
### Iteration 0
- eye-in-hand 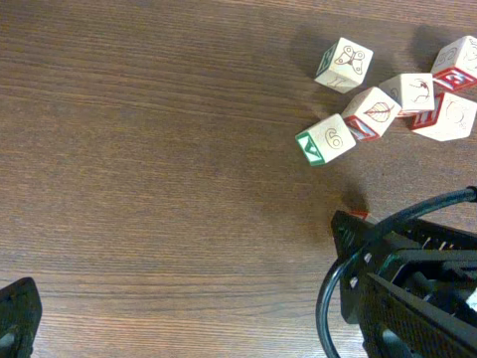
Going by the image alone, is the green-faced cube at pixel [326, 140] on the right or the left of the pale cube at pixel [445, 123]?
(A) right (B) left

(B) left


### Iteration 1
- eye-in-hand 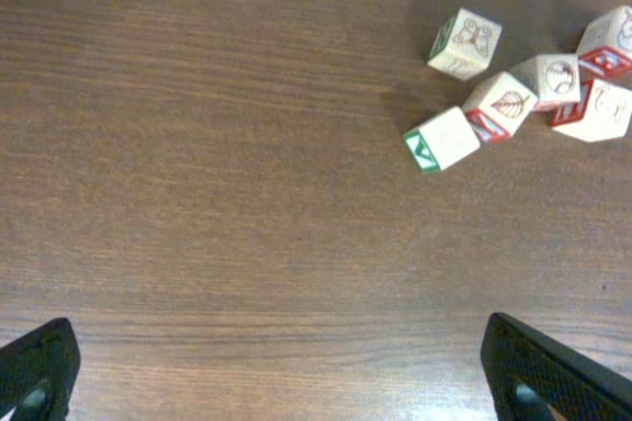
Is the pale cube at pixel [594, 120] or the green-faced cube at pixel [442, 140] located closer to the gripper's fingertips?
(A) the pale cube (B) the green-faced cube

(B) the green-faced cube


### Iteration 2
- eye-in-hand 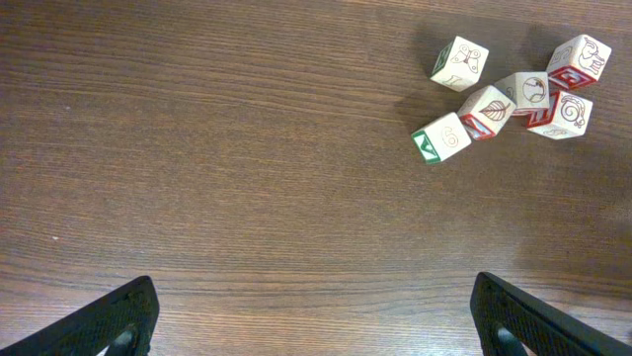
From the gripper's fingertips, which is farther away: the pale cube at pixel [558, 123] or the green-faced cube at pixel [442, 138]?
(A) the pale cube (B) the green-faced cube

(A) the pale cube

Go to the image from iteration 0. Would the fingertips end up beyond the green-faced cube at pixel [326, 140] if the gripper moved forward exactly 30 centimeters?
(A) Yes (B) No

(A) Yes

